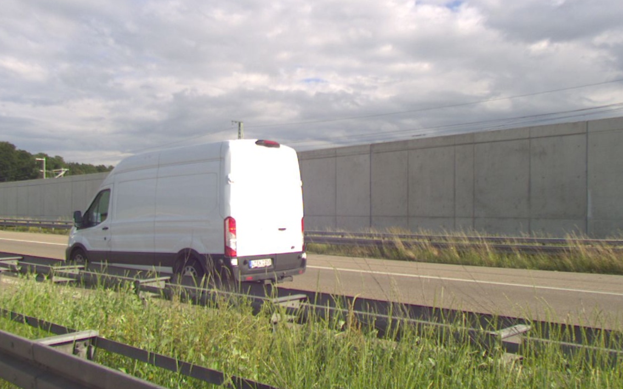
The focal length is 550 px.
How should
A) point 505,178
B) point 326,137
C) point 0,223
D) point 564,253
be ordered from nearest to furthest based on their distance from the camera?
point 326,137 < point 564,253 < point 505,178 < point 0,223

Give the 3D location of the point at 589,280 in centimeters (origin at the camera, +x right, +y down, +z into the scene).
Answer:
(669, 204, 1367)

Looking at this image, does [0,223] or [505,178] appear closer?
[505,178]

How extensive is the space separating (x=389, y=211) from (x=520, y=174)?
18.3 m

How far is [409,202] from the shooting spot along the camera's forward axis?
7794 millimetres

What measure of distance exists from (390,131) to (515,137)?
1828 cm

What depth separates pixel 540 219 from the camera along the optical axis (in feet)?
76.8

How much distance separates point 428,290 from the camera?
25.7 ft

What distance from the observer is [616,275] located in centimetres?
1541

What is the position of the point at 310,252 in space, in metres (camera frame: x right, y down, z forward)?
(-0.02, 0.80, 7.66)

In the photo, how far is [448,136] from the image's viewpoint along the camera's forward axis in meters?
25.9

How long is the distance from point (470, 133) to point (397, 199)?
19015 millimetres

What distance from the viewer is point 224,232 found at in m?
8.73

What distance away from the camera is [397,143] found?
25.2 feet

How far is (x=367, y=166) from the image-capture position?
7.24 meters

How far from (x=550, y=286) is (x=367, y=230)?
22.6 ft

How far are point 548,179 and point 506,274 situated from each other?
9.71 m

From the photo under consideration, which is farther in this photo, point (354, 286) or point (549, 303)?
point (549, 303)

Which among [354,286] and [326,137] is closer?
[354,286]

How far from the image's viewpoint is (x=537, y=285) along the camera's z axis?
484 inches

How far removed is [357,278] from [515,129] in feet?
62.9

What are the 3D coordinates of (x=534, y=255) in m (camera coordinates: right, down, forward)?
(7.05, 1.87, 17.78)

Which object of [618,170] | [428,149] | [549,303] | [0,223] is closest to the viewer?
[428,149]
